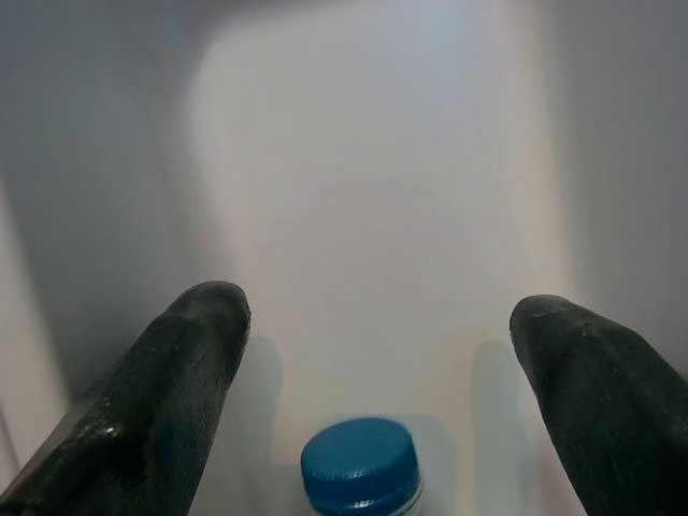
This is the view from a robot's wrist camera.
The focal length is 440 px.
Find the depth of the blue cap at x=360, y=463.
10.3 centimetres.
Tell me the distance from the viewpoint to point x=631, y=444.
6.2 centimetres.
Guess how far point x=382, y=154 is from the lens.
13.8 centimetres.
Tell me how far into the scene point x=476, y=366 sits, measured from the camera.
14.3 centimetres.
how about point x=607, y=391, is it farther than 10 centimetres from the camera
No.
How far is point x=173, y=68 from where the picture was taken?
12.8 centimetres.
